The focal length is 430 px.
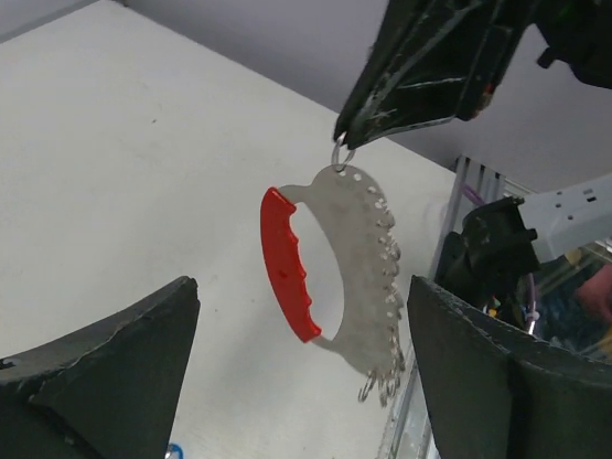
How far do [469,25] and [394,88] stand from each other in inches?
2.11

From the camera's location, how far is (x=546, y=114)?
27.08 inches

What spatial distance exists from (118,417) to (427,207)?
0.626 metres

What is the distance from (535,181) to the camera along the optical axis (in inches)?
30.26

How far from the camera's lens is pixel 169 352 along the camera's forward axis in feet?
0.365

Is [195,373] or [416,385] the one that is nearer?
[195,373]

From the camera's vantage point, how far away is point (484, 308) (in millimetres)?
577

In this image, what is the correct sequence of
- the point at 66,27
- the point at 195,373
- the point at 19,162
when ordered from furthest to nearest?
1. the point at 66,27
2. the point at 19,162
3. the point at 195,373

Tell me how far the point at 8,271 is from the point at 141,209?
15.2cm

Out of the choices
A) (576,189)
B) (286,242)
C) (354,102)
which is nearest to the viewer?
(354,102)

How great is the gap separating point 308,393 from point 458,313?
1.193 ft

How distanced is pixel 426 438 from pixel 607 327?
382mm

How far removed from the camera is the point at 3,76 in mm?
589

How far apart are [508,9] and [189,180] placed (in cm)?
43.8

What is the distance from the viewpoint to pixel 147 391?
0.096 m

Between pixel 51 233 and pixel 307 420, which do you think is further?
pixel 51 233

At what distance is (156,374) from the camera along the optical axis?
0.101 meters

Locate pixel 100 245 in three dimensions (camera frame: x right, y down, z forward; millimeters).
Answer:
(-227, 18, 474)

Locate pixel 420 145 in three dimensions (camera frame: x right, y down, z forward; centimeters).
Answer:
(21.3, -15.7, 80.7)

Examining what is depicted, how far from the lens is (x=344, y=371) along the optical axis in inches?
18.27

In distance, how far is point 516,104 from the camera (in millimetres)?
696

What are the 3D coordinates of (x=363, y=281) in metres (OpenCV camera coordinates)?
(0.031, 0.028, 0.233)

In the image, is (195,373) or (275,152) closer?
(195,373)
